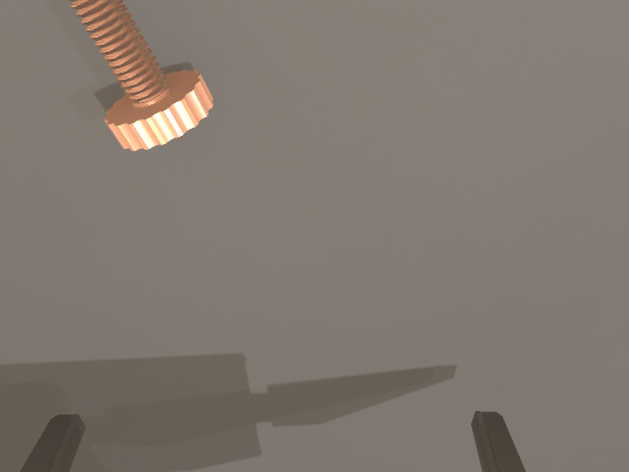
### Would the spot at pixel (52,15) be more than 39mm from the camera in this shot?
Yes

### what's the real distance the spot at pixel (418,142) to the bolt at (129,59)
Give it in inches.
1.8

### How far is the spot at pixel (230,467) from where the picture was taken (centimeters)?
15.5

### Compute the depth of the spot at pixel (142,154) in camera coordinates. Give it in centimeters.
8.4

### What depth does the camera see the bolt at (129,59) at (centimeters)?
6.5

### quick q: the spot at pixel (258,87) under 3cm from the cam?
No

